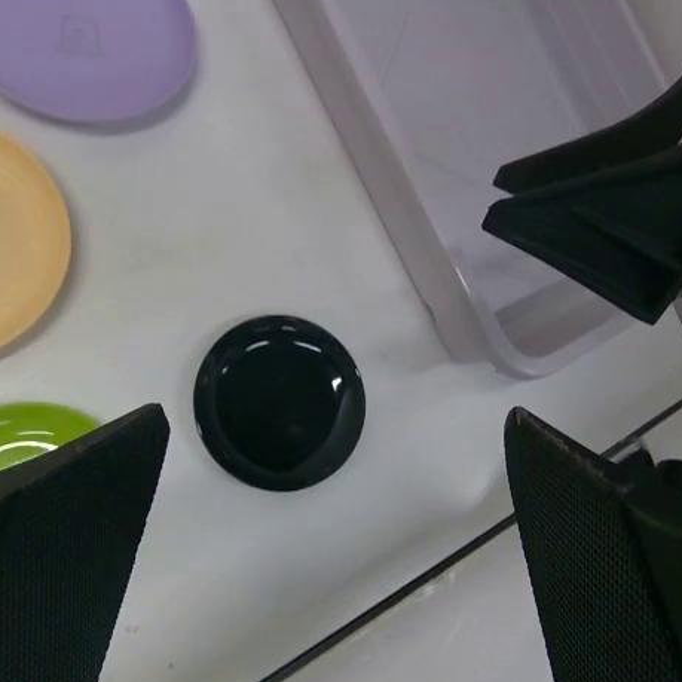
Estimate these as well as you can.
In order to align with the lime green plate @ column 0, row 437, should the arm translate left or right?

To grasp the lime green plate @ column 0, row 437, the jaws have to slide left.

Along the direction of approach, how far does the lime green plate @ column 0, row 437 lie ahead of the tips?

The remaining forward travel before the fingers are even with the lime green plate @ column 0, row 437 is 13.3 centimeters.

